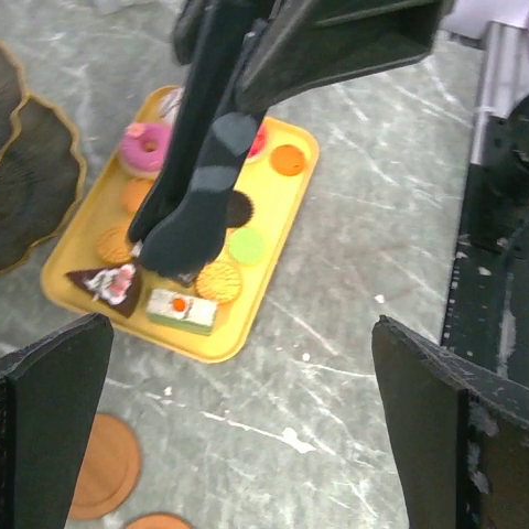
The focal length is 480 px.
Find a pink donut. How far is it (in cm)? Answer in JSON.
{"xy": [144, 142], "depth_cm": 54.3}
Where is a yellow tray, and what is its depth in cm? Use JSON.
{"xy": [274, 190], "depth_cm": 56.2}
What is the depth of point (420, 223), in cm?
56.6
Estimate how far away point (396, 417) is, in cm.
12.5
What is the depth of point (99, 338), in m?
0.138
